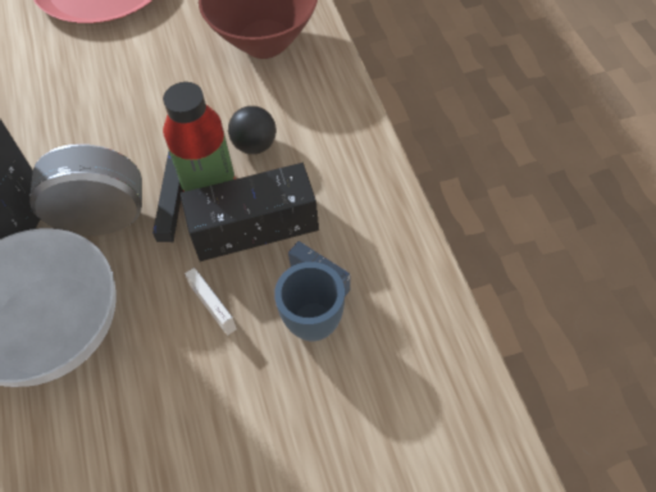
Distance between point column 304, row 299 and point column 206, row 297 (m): 0.07 metres
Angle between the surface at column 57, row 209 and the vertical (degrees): 0 degrees
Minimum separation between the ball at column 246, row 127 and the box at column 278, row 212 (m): 0.04 metres
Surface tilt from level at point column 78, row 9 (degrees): 0 degrees
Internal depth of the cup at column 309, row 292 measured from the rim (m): 0.04 metres
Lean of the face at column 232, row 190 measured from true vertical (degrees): 90 degrees
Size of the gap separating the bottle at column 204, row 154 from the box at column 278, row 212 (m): 0.01 metres
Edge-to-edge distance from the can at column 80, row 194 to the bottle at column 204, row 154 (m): 0.03 metres
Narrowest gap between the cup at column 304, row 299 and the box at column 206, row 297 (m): 0.04 metres
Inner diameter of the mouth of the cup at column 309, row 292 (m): 0.04 metres
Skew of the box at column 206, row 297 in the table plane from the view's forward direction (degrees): 33 degrees
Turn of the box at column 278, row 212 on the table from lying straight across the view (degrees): 16 degrees
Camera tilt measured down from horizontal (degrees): 59 degrees
